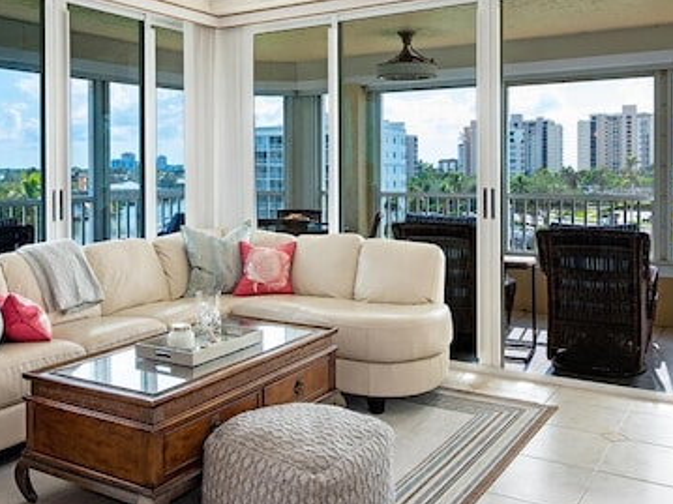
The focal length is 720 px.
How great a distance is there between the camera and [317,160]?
221 inches

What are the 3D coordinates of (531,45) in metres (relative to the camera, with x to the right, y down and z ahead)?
(1.32, -1.39, 4.68)

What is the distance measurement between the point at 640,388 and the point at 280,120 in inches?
130

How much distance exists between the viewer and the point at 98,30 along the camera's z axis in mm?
5019

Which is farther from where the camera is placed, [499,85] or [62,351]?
[499,85]

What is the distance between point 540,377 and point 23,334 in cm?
303

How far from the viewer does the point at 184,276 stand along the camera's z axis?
493 cm

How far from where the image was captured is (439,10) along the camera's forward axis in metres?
4.87

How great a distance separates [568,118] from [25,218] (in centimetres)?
356

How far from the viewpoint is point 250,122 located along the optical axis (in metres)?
5.88

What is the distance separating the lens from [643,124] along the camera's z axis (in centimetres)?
433

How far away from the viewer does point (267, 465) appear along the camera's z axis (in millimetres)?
2569

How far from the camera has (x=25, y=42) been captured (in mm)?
4520

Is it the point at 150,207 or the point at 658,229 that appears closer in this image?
the point at 658,229

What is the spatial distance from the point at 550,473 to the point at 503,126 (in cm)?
233

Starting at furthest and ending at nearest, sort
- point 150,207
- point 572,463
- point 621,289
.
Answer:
point 150,207 → point 621,289 → point 572,463

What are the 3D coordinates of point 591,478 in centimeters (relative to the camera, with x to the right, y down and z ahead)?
(110, 97, 319)

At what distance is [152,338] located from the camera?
3554mm

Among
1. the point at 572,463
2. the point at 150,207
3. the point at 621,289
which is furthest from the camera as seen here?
the point at 150,207

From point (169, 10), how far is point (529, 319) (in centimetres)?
361

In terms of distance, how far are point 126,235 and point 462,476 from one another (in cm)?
324

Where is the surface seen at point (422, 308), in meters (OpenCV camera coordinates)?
(0.51, 0.32, 4.28)

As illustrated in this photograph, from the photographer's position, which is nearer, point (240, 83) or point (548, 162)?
point (548, 162)
